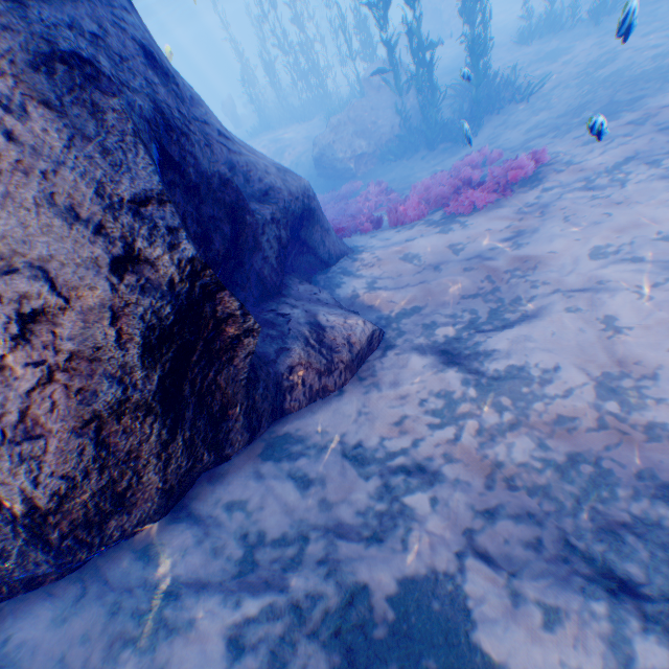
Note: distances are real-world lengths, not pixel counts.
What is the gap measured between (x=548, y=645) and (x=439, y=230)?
656 cm

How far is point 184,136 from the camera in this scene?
3.63 metres

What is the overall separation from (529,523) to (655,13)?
1876 cm

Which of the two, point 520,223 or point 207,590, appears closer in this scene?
point 207,590

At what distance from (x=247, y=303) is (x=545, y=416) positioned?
12.9 feet

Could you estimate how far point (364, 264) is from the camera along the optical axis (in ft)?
22.4

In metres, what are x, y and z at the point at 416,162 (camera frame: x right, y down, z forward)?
(3.45, -7.23, 14.07)

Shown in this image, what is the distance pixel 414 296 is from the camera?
5.75 metres

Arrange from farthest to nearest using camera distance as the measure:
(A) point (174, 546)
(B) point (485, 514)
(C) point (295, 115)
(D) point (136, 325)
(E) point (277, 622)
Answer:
1. (C) point (295, 115)
2. (B) point (485, 514)
3. (A) point (174, 546)
4. (E) point (277, 622)
5. (D) point (136, 325)

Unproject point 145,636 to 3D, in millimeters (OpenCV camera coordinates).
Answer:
(-1345, 2150, 2385)

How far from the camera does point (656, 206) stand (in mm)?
5258

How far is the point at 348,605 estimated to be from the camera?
101 inches

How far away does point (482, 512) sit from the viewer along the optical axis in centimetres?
310

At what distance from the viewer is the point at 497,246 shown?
6.02 meters

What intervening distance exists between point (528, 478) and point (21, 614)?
4.42m

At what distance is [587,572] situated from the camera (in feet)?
8.71

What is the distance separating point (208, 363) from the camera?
109 inches

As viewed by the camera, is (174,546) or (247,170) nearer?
(174,546)

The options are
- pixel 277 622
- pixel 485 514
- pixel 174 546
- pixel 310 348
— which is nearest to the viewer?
pixel 277 622

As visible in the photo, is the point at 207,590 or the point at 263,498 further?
the point at 263,498

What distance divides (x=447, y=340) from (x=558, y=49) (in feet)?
52.2

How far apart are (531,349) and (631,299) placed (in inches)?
56.2

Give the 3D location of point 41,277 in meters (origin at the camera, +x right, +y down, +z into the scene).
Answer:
(-1.75, -0.34, 2.00)
